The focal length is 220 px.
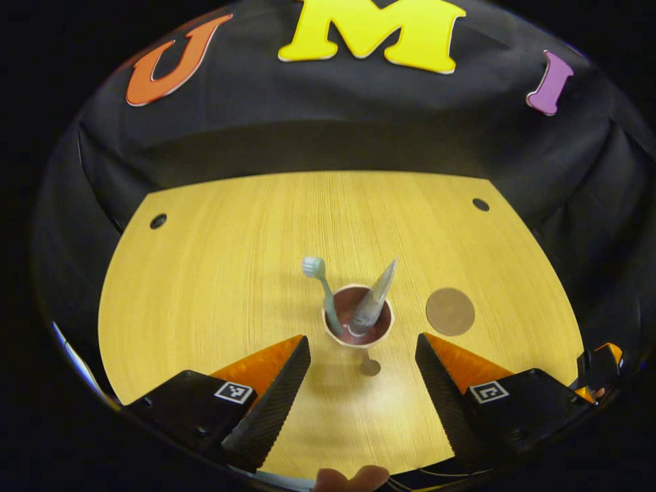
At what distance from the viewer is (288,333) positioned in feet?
0.989

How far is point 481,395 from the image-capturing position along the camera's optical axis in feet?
0.164

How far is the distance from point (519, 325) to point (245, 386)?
1.488 feet

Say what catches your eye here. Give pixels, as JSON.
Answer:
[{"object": "coaster", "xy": [449, 311]}, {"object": "cup", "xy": [351, 341]}]

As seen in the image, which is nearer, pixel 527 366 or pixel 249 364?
pixel 249 364

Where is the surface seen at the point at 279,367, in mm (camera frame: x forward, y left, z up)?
(104, 31, -77)

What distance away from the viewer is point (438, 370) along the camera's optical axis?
3.57 inches

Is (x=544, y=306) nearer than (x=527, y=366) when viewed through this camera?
No

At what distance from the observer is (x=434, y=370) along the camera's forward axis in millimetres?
96

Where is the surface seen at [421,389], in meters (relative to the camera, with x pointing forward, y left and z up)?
(0.232, -0.123, -0.239)

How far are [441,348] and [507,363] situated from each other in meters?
0.295

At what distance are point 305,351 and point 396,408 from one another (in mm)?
217

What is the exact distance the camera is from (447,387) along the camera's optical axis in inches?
2.84

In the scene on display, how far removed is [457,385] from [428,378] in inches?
1.58

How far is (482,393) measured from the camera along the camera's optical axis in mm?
51

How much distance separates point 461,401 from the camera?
2.24 inches

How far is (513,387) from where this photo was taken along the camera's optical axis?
4.7 centimetres
